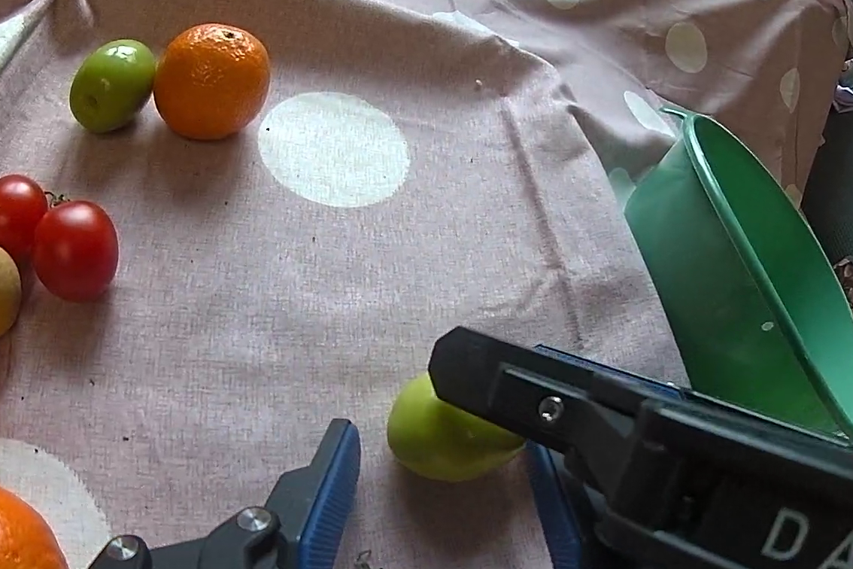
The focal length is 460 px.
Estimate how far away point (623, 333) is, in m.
0.178
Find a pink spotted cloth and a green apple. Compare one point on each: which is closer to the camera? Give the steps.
Pink spotted cloth: at (254, 263), depth ≈ 14.2 cm
Green apple: at (438, 440), depth ≈ 11.3 cm
Depths: 11.3 < 14.2
Closer: green apple
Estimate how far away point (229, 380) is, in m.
0.122
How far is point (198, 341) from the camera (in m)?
0.122
